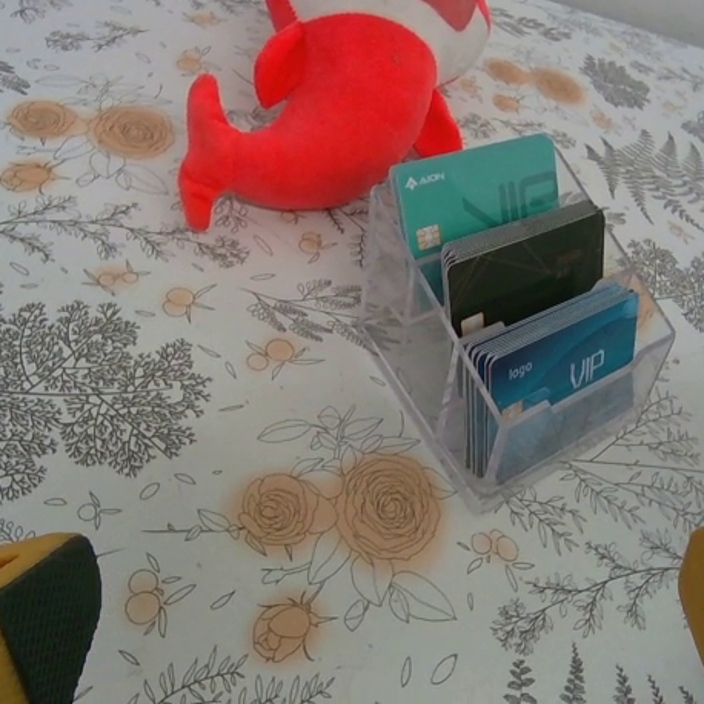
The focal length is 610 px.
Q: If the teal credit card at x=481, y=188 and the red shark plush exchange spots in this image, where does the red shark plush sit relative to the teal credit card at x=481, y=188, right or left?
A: Right.
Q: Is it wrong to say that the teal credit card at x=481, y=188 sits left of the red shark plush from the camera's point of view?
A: Yes.
